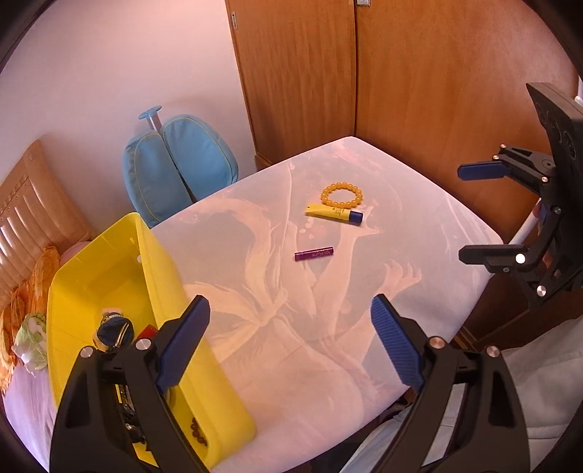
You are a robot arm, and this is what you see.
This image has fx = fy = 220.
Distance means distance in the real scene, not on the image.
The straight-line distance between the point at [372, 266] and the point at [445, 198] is 10.0 inches.
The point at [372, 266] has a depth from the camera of 12.4 inches.
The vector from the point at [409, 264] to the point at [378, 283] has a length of 2.6 inches.
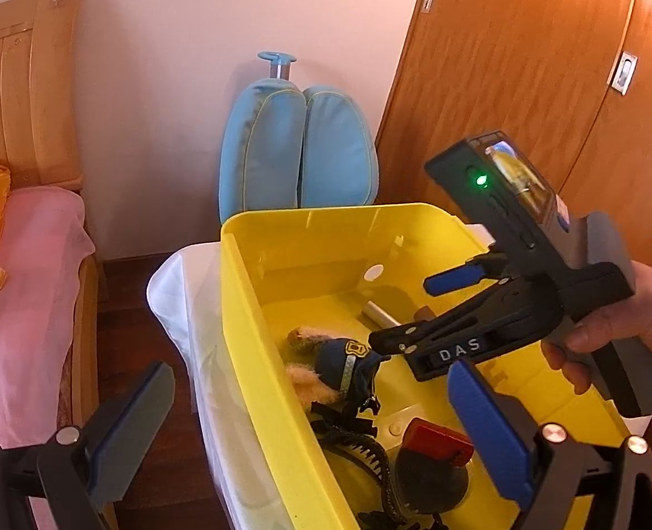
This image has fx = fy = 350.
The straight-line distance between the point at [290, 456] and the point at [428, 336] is 4.4 inches.
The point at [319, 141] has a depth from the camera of 32.1 inches.
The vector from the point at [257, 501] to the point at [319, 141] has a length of 30.6 inches.
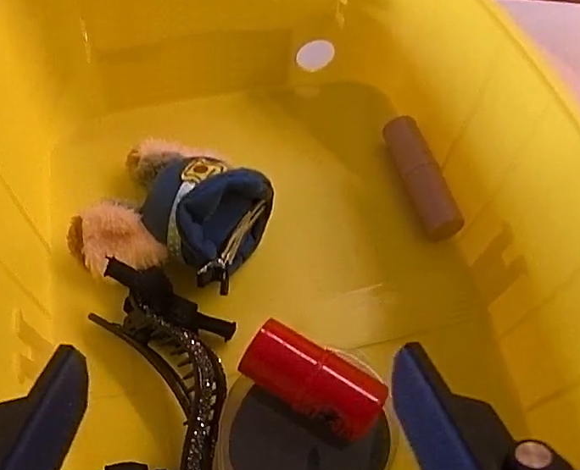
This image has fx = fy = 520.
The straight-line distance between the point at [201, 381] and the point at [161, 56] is 7.4 inches.
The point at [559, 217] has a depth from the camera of 7.6 inches.
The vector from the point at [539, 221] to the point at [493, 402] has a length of 3.6 inches.
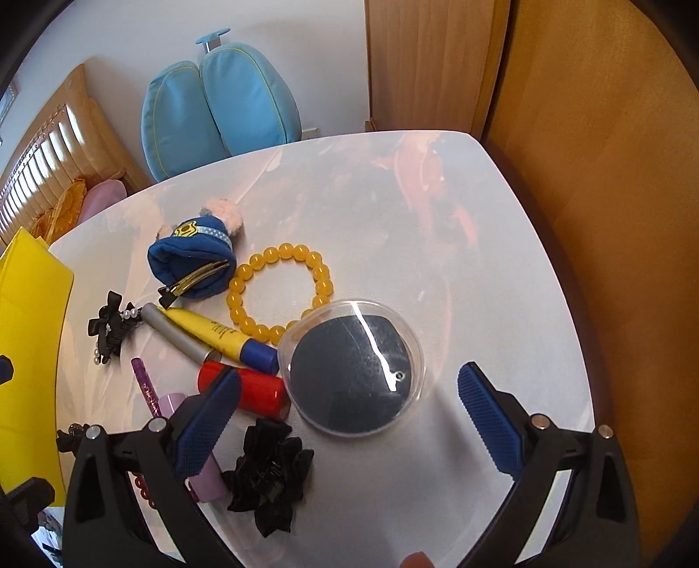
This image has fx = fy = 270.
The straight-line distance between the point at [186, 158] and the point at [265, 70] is 12.4 inches.
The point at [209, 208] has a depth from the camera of 7.4 inches.
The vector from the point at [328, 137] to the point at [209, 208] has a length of 6.1 inches.
